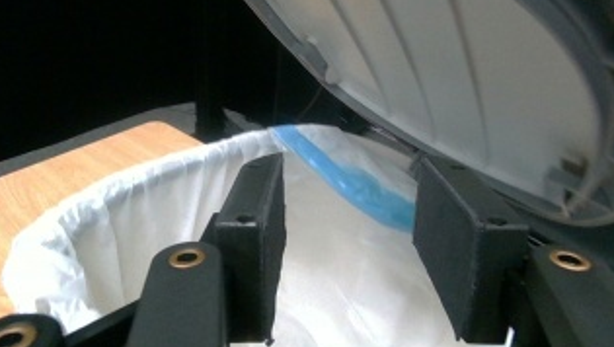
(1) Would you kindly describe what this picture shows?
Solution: A dark two-fingered gripper is held over an open bin with a white liner and a blue strip, beside a light wooden surface.
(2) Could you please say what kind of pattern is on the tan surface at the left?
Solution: Wood grain
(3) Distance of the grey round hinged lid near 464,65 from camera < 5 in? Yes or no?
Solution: No.
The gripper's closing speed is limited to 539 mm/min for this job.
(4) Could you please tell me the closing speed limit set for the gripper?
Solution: 539 mm/min
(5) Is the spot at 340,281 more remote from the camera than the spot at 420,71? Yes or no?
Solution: Yes.
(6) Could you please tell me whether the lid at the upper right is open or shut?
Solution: Open
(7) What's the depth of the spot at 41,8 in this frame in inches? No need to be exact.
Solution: That's 51 in.
